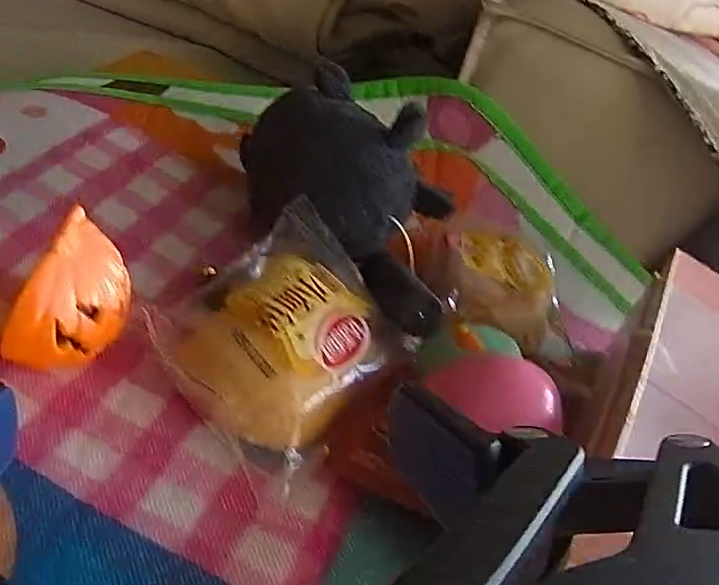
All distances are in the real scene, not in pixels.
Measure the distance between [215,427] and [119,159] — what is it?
16.6 cm

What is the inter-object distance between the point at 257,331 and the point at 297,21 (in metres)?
0.454

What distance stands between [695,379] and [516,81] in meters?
0.209

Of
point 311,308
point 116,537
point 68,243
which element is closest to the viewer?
point 116,537

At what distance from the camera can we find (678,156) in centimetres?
42.4

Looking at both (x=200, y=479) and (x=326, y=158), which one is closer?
(x=200, y=479)

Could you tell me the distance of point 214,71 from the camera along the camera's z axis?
0.646m

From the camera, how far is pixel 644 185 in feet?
1.447

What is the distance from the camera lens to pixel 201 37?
2.164ft

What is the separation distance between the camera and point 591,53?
1.370 feet

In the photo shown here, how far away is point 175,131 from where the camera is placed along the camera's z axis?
0.379m

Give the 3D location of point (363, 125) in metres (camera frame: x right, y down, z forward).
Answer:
(0.003, -0.069, 0.306)

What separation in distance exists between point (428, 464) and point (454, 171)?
1.112 feet

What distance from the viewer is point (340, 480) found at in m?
0.243

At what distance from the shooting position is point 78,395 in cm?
22.7

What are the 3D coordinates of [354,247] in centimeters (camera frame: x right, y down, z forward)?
(-0.2, -1.9, 30.9)

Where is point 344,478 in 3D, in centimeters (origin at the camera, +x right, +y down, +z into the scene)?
(-0.4, 6.3, 24.4)

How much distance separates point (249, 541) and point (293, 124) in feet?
0.582

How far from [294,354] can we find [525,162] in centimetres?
27.6

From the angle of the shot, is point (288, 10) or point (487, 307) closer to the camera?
point (487, 307)

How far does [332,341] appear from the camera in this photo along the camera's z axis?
238mm

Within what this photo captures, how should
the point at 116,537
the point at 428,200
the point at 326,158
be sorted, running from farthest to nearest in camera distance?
the point at 428,200 → the point at 326,158 → the point at 116,537

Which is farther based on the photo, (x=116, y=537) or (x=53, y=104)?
(x=53, y=104)
